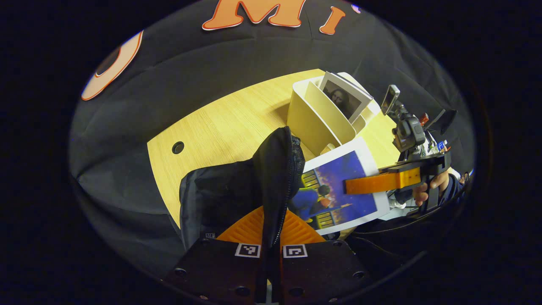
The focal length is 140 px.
The distance from the camera to point [366, 98] comes out to 11 inches.
Compared with point [324, 243], point [224, 159] is farther from the lens by 14 inches.
Point [212, 182] lies at roughly 13 inches from the camera.
From where the picture was taken, point [294, 131] is about 18 inches away.
By my estimate, point [231, 184] is 13 inches from the camera.
In camera coordinates, point [353, 75] has a depth of 35 inches.
